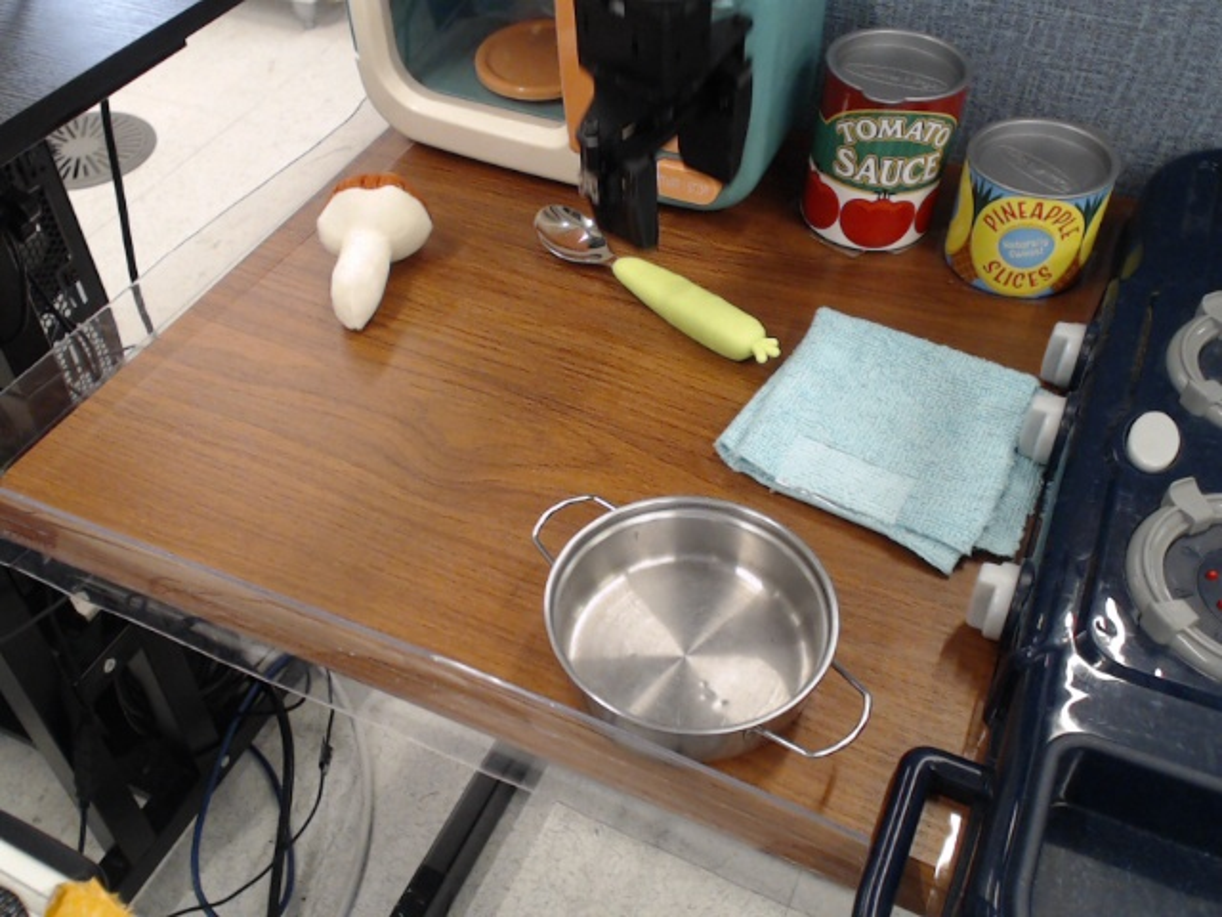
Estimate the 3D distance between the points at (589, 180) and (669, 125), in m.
0.044
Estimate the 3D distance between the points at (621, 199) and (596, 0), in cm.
7.4
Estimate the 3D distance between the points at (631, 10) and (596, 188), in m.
0.065
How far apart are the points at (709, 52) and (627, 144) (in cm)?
4.8
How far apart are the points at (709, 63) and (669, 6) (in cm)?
4.6
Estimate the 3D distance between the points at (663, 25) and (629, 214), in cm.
7.4
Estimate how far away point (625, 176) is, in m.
0.448
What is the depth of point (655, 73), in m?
0.440
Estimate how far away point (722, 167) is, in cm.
50.9
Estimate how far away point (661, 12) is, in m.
0.418
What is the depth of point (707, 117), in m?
0.502
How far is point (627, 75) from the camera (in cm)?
45.1
